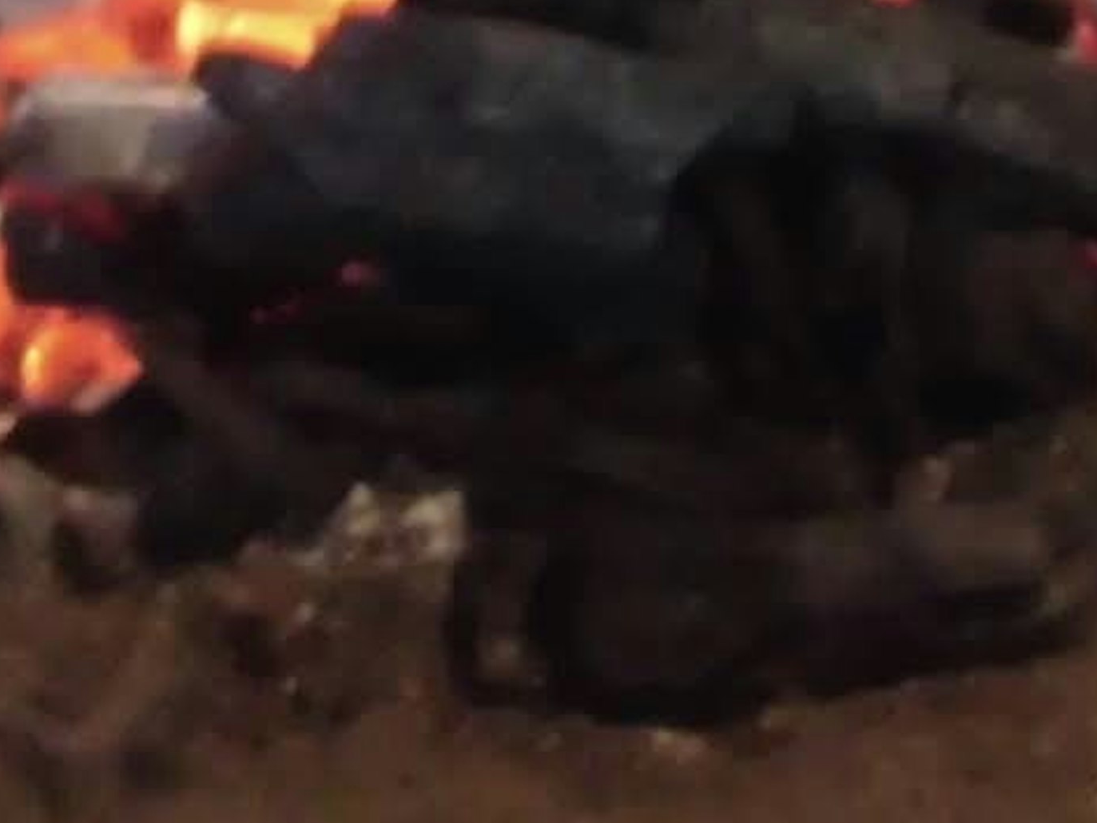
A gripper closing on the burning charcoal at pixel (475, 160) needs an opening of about 7 centimeters.
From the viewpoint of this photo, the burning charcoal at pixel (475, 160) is 120 centimeters away.
